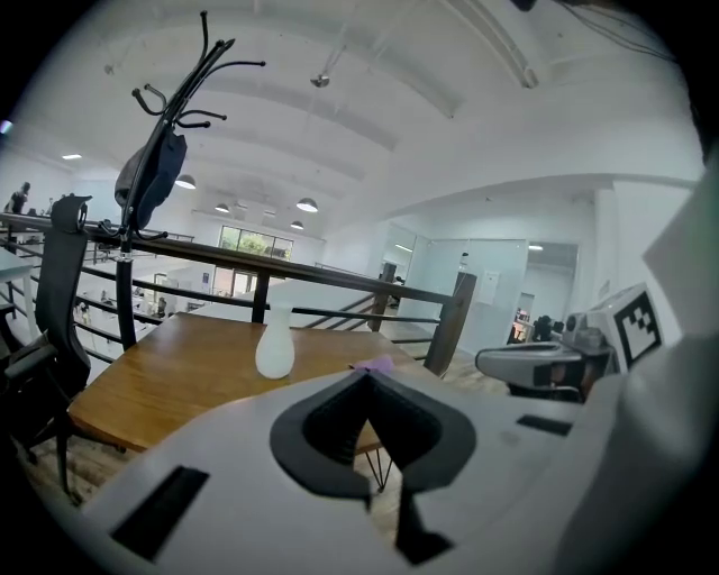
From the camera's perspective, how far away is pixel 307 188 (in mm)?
4694

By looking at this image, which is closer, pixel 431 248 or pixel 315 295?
pixel 315 295

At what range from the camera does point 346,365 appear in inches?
21.72

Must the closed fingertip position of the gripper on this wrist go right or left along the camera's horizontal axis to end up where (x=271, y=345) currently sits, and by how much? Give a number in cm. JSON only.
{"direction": "left", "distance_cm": 22.8}

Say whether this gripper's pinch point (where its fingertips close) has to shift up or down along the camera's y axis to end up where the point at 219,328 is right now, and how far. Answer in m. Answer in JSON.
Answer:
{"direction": "down", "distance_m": 0.108}

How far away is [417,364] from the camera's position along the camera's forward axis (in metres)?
0.656

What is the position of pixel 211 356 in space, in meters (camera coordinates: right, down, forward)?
(-0.426, 0.202, 0.370)

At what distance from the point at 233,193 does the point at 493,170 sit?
7.280 m

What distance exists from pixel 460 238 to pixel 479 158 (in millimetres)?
2339

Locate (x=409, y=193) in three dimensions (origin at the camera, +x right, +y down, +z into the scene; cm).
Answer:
(74.8, -143.3, 237.8)

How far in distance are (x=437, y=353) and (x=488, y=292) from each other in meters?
2.265

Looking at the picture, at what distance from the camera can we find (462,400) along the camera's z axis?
62 mm

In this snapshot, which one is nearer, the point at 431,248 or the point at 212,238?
the point at 431,248

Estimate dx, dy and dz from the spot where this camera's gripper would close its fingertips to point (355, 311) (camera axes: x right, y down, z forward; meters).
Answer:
(-0.094, 0.345, 2.506)

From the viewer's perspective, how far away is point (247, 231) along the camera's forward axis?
5.083 meters

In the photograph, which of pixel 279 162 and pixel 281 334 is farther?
pixel 279 162

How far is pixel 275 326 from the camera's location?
38.1 cm

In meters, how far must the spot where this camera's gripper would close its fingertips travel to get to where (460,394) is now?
0.059

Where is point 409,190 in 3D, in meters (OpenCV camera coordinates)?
(0.752, -1.494, 2.377)

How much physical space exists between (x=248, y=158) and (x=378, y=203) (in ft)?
12.279

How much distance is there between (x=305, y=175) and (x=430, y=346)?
5.032 m

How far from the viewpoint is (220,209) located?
468.6 cm

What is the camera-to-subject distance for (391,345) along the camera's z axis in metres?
0.816

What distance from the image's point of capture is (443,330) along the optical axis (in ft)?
4.826

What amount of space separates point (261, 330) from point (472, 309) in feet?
12.007

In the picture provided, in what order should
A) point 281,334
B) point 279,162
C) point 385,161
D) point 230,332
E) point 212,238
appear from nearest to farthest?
point 281,334, point 230,332, point 385,161, point 279,162, point 212,238

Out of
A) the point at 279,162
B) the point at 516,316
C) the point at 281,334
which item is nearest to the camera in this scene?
the point at 281,334
